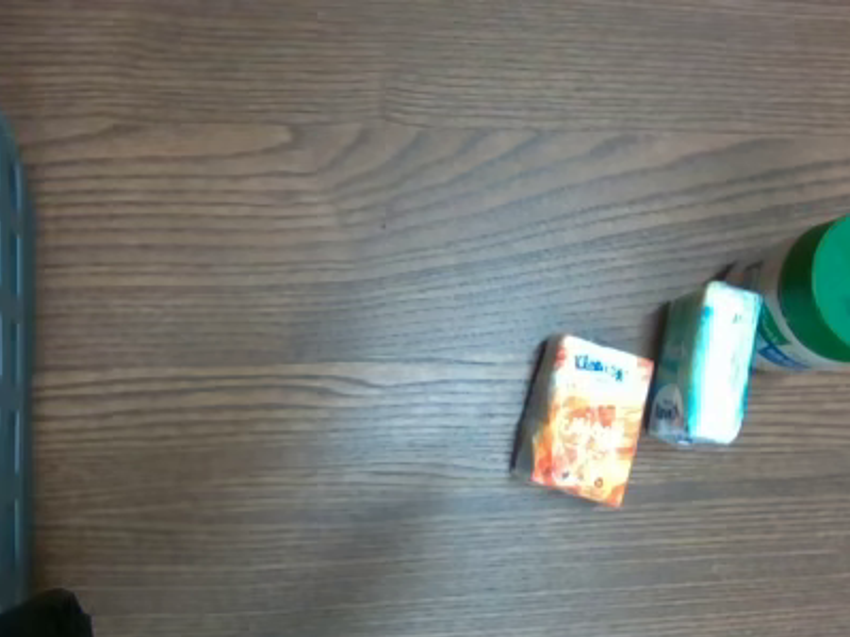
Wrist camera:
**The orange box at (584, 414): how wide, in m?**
0.055 m.

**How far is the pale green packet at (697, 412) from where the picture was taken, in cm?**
32.3 cm.

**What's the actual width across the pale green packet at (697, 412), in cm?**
4.4 cm.

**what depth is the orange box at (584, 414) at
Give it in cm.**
33.5 cm.

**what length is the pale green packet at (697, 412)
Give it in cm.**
7.7 cm.

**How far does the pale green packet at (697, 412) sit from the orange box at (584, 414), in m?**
0.052 m.

